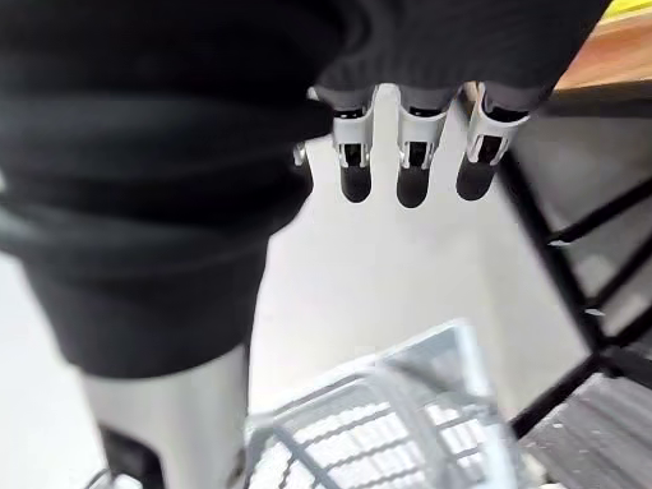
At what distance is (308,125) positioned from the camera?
6.4cm

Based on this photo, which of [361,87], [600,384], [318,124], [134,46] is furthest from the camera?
[600,384]

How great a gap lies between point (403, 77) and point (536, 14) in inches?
1.10

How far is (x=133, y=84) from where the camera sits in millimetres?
48

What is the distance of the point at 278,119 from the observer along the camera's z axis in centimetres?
5.6

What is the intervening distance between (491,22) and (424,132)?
9.0cm

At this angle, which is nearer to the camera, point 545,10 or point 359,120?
point 545,10

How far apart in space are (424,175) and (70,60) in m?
0.156

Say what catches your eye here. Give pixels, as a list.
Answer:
- basket (380, 450)

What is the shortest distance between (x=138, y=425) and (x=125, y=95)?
0.168 feet

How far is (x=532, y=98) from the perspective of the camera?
109 mm

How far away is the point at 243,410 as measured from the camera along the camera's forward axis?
7.7cm

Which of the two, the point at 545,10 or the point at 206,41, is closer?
the point at 206,41

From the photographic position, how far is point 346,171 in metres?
0.185

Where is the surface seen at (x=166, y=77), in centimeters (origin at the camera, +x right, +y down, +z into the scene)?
(-1.9, -2.0, 4.7)

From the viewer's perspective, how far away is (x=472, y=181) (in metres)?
0.175

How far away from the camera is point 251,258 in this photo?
0.066 m

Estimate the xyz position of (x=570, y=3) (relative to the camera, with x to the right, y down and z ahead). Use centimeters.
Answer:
(4.6, -4.5, 7.1)
